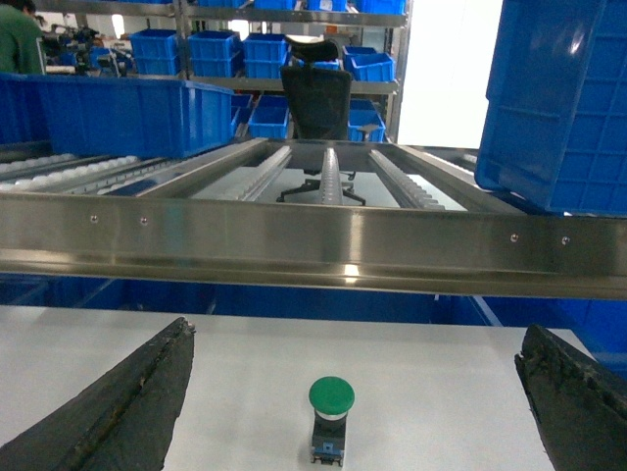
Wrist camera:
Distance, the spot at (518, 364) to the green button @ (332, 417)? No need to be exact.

25 cm

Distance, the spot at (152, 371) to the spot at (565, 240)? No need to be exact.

47 cm

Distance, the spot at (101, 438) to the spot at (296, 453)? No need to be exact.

33 cm

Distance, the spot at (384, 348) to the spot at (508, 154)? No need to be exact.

28 cm

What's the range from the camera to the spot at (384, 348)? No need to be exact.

49 cm

